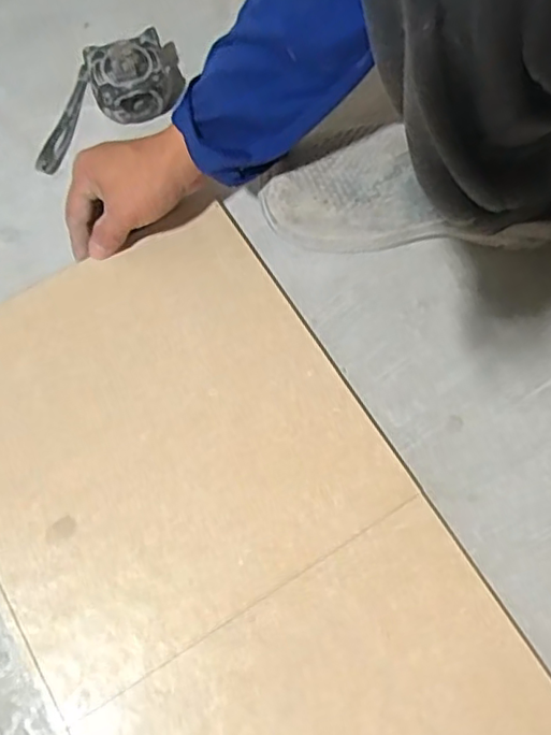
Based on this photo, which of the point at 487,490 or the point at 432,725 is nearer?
the point at 432,725

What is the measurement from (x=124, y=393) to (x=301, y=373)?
0.450 ft

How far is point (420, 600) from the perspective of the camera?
1.496ft

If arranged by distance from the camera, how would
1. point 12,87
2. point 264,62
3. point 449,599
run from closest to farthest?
point 264,62, point 449,599, point 12,87

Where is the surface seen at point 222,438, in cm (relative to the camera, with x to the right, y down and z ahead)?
(-4.0, 5.4, 48.1)

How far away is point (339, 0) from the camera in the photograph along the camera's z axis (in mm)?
363

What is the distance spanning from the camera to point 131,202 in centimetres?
46.8

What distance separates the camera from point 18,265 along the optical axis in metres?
0.53

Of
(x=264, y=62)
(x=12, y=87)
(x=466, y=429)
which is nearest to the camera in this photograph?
(x=264, y=62)

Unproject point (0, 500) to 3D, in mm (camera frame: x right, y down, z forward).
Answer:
(-199, 96, 454)

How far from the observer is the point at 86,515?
45.7 centimetres

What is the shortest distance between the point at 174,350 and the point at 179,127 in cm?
16.2

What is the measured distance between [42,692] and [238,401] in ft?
0.80

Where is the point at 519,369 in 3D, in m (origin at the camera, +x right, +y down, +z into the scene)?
(0.194, 0.002, 0.526)

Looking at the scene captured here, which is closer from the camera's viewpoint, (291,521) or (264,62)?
(264,62)

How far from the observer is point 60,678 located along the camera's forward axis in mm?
425

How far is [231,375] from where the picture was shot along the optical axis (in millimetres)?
497

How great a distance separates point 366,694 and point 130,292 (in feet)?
1.11

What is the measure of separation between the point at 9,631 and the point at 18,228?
32.0 cm

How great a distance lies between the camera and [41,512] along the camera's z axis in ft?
1.49

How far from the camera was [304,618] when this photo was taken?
44.9 cm

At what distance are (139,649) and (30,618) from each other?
79 mm

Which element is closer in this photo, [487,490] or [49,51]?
[487,490]
